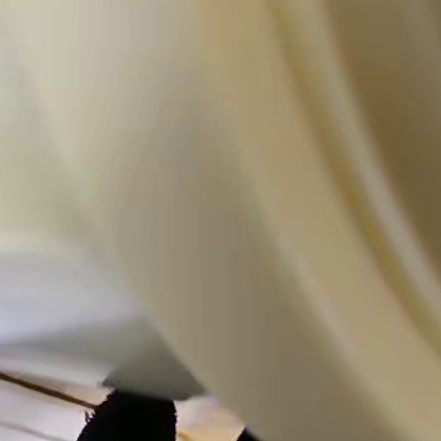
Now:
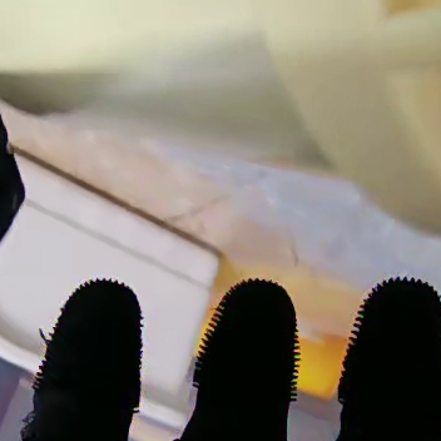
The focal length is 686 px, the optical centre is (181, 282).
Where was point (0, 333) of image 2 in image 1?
out of view
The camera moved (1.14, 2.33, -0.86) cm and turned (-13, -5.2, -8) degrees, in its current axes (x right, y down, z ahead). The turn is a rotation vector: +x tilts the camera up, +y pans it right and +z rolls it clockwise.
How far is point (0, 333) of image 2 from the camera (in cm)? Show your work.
Match in image 1: out of view, so can't triangulate
Depth by eye: about 45.0 cm
